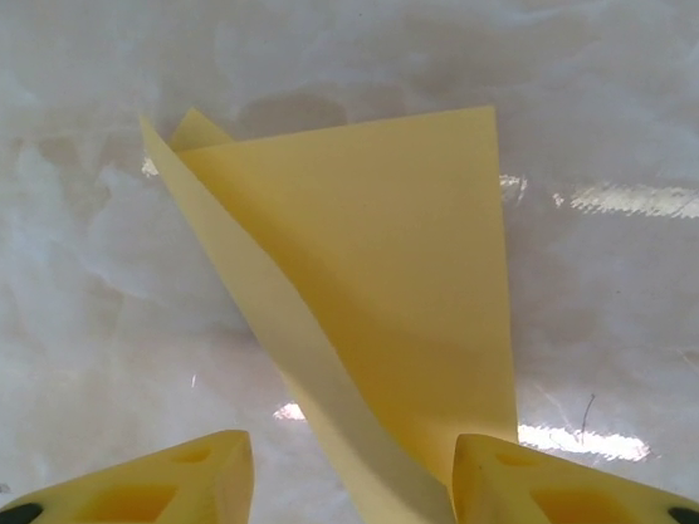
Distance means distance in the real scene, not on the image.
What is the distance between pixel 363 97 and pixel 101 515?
3.55 inches

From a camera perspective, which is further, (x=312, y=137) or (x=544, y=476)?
(x=312, y=137)

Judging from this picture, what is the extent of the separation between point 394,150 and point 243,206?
0.119ft

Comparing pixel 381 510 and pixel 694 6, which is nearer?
pixel 694 6

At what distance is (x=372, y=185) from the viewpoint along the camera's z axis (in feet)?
0.357

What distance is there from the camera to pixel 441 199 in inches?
4.24

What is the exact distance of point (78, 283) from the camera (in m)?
0.127

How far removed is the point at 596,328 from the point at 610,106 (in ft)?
0.158

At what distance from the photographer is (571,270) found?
11.0 cm

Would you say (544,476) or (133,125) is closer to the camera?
(544,476)

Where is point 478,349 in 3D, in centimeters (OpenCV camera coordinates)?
(3.0, 2.0, 11.3)

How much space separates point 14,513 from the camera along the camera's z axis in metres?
0.061

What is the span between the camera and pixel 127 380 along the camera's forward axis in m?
0.131

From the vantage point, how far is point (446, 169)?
0.107 metres

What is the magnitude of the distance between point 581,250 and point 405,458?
0.063 metres

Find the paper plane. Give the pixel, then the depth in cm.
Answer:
(384, 272), 11.2 cm

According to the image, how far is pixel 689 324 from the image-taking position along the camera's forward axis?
0.356 ft

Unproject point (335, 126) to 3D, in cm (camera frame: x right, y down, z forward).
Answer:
(-0.3, -3.0, 11.0)
